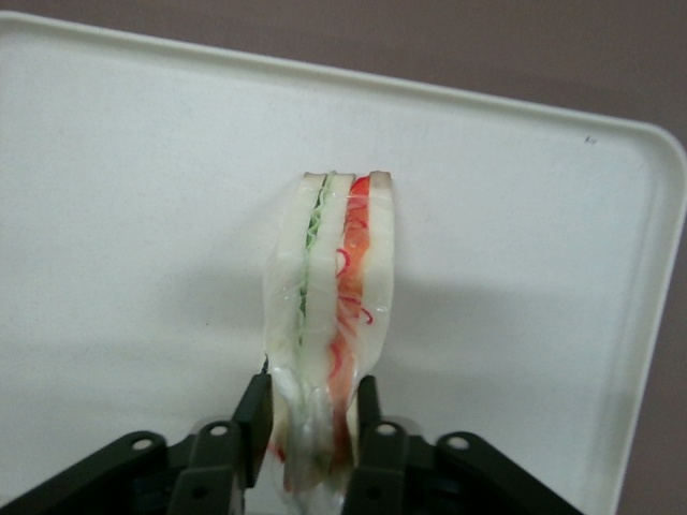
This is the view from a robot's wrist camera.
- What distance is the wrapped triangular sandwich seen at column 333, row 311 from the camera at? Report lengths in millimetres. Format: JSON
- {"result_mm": 155}
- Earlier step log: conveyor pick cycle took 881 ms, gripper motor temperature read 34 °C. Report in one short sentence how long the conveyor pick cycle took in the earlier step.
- The conveyor pick cycle took 881 ms.
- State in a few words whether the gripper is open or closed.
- Partly open, around an item
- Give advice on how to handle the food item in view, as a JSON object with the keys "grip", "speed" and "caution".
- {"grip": "light, on both sides", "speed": "slow", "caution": "avoid squashing the bread or tearing the clear wrapping"}
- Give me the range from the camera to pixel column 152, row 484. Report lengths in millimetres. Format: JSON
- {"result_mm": 103}
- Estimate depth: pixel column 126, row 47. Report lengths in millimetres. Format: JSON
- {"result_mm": 203}
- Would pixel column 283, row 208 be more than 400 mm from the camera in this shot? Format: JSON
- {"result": false}
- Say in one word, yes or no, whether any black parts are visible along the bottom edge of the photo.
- Yes
